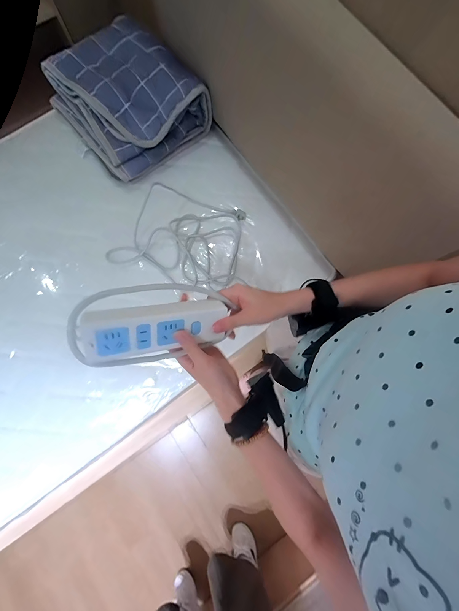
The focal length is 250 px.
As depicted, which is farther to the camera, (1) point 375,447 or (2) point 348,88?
(2) point 348,88

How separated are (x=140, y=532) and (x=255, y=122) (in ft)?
5.43

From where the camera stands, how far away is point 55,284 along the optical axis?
83.1 centimetres

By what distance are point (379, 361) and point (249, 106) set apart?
0.83m

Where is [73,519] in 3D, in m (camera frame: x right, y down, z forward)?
(-0.755, 1.034, 1.229)

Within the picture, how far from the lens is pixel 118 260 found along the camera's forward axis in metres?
0.82

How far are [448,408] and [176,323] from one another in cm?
25.7

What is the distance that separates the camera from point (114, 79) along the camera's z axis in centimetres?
82.1

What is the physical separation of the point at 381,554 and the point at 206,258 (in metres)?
0.77

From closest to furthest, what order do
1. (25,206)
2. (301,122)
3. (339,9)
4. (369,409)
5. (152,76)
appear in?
(369,409), (339,9), (301,122), (152,76), (25,206)

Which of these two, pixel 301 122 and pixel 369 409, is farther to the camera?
pixel 301 122

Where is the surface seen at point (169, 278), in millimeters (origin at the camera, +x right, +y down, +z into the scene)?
(-197, -89, 830)

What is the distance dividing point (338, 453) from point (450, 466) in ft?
0.25

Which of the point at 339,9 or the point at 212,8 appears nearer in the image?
the point at 339,9

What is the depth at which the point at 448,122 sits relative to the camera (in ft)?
1.31

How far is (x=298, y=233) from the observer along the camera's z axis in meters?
0.85

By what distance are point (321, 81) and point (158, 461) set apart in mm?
1462

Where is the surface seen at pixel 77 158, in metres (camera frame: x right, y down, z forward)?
(-0.541, -0.525, 0.906)

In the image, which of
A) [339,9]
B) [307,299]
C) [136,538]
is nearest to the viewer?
[307,299]

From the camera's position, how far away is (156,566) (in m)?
1.10

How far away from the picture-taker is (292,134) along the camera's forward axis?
640 millimetres

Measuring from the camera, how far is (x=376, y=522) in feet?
0.53

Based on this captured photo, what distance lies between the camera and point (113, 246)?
85.2 centimetres
